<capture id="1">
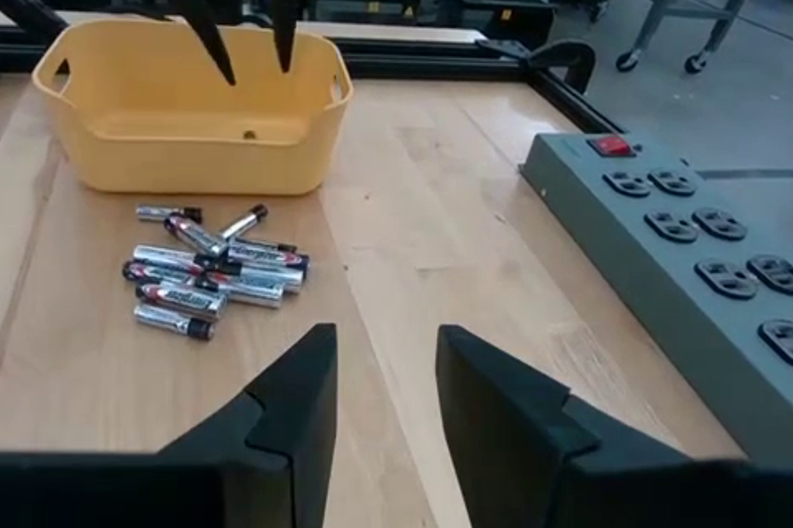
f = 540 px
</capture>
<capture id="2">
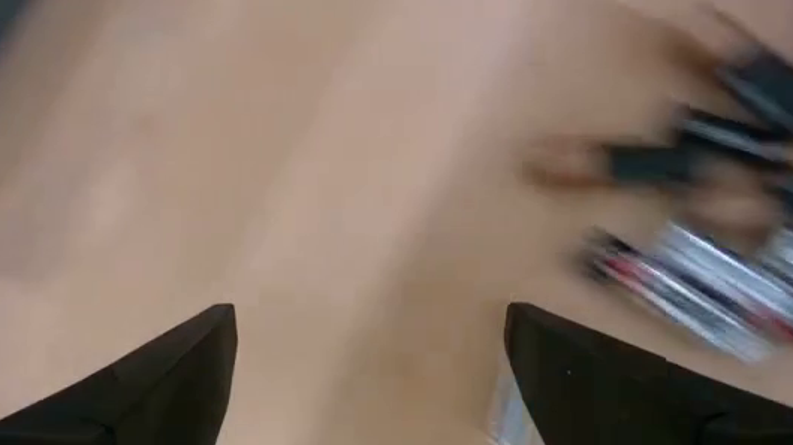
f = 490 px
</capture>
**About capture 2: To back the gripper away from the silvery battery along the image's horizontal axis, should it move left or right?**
left

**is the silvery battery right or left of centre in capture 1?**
left

